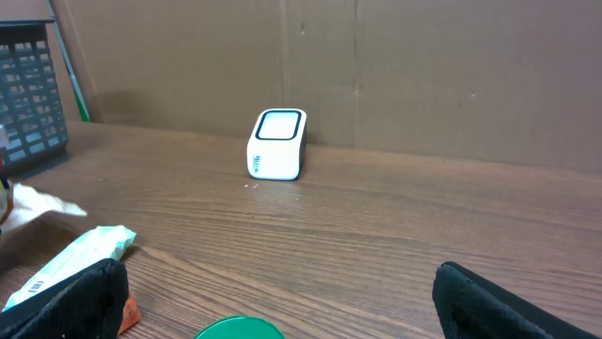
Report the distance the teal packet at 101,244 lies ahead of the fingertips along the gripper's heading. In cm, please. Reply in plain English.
Depth-wise, along the approach, the teal packet at 101,244 lies in front of the fingers by 22 centimeters.
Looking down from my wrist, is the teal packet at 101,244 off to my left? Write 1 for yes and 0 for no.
1
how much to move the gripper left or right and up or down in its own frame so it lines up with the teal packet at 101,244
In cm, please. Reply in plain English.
The sideways and vertical offset from the gripper's axis to the teal packet at 101,244 is 21 centimeters left and 17 centimeters down.
